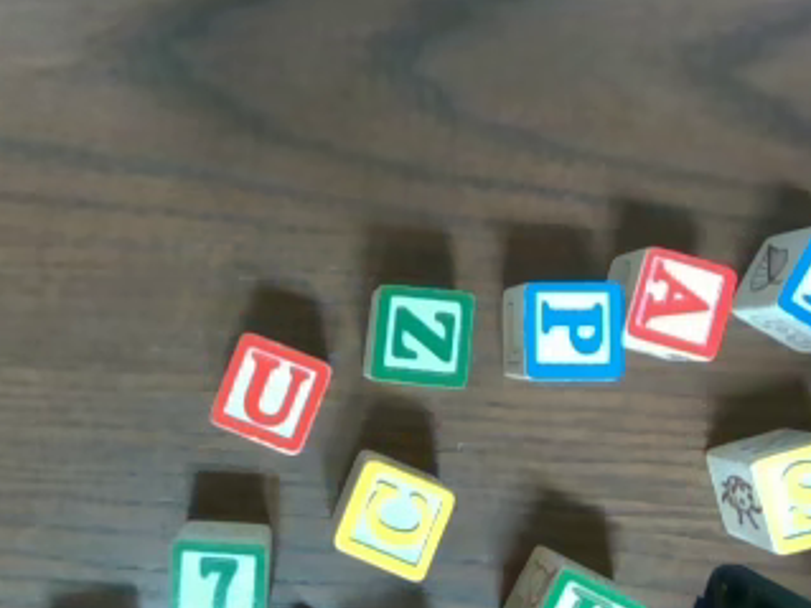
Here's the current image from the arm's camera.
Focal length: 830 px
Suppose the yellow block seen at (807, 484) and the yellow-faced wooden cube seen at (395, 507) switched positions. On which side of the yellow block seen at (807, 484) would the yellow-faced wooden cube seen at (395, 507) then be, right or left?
right
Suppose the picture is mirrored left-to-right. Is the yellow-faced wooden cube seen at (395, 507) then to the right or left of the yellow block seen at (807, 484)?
right
